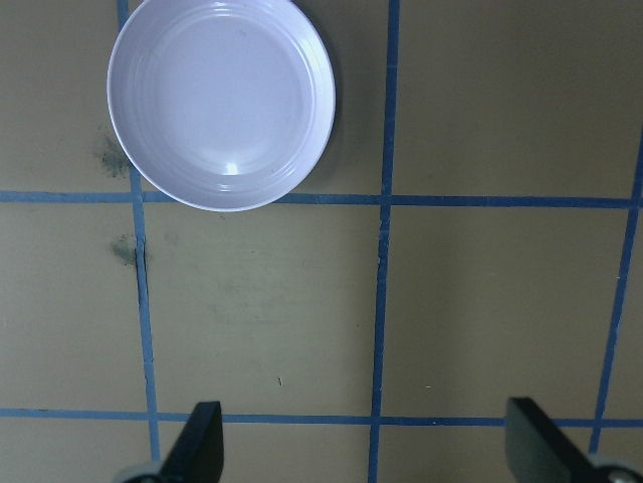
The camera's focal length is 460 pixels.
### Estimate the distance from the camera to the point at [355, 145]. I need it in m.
It's 0.434 m away.

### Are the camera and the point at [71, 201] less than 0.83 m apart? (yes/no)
Yes

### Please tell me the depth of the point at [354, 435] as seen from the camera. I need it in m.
About 0.501 m from the camera.

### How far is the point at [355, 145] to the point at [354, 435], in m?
About 0.306 m apart.

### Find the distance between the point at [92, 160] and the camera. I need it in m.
About 0.439 m.

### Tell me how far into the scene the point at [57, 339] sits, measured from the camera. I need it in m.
Its depth is about 0.480 m.

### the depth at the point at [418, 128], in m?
It's 0.430 m away.

